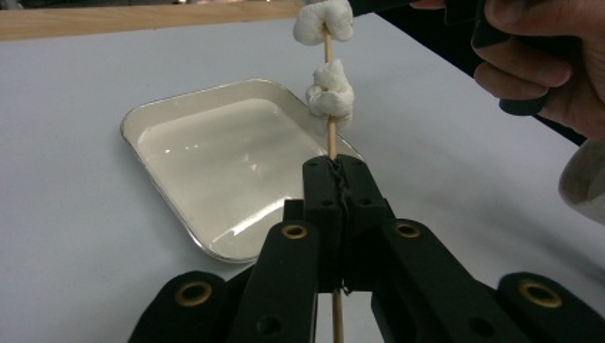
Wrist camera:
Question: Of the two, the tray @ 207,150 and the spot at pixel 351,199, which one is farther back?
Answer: the tray @ 207,150

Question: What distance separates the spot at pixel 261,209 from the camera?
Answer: 22.2 centimeters

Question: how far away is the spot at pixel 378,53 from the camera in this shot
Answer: 46.0 centimeters

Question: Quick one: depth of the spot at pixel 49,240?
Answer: 17.3 centimeters

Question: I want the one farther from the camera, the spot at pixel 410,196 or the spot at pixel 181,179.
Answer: the spot at pixel 410,196

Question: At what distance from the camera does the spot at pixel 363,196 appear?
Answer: 8.1 centimeters

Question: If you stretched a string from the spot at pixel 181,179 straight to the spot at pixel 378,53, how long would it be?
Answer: 36.0 centimeters

